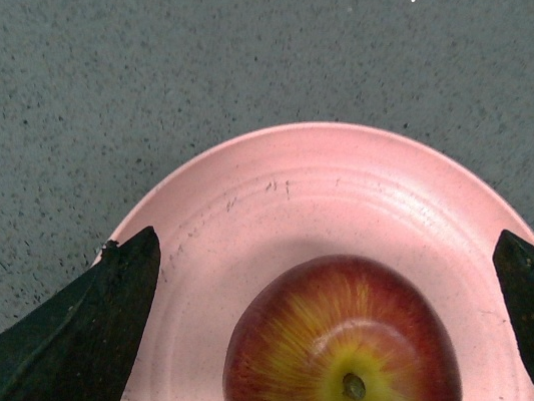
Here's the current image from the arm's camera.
Distance, please: fingertips to the apple. I need it in mm. Roughly is fine.
35 millimeters
What is the distance between the camera and the plate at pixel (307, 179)? I need it in mm. Roughly is fine.
206 millimeters
Determine whether the gripper is lined up with the plate to a tolerance of 20 millimeters.
no
